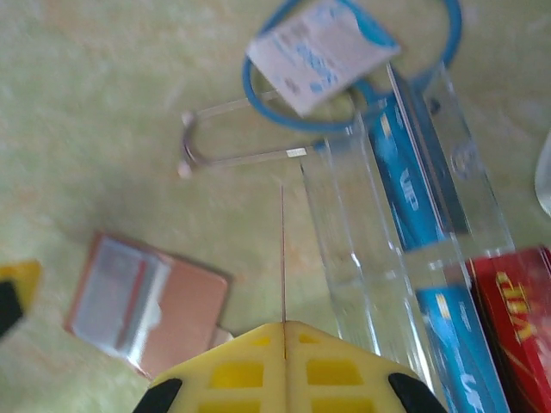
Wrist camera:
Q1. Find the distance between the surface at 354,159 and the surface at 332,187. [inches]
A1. 1 in.

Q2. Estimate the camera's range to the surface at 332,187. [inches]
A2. 11 in.

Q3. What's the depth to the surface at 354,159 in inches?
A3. 11 in.

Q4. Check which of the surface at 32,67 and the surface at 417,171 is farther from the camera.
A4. The surface at 32,67.

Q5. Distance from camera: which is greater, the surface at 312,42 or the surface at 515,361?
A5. The surface at 312,42.

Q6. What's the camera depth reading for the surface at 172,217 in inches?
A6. 13 in.

